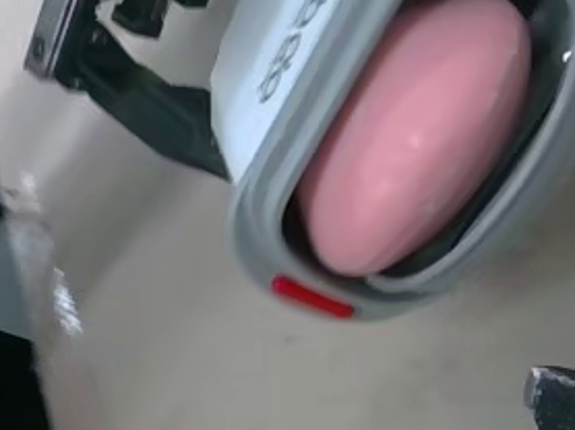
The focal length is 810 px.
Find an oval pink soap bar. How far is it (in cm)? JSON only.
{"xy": [416, 135], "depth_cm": 12.0}
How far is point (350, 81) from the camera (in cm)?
12.6
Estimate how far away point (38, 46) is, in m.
0.213
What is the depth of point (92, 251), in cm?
30.8
